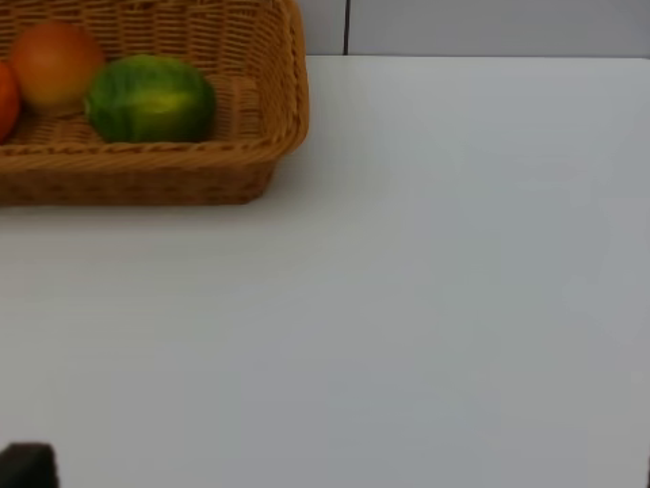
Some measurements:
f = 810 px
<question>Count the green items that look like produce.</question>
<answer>Just one.</answer>
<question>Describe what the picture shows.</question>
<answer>A brown wicker basket holding a green fruit-like item and orange round ones sits at the upper left of a mostly empty white surface.</answer>
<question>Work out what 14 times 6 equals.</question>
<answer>14 times 6 equals 84.</answer>
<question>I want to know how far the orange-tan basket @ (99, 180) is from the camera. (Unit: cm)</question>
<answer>50.9 cm.</answer>
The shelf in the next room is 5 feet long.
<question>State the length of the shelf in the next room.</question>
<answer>5 feet.</answer>
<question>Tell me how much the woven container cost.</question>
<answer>I can't tell its price from the photo.</answer>
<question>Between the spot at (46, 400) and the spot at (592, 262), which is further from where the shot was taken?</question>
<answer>The spot at (592, 262).</answer>
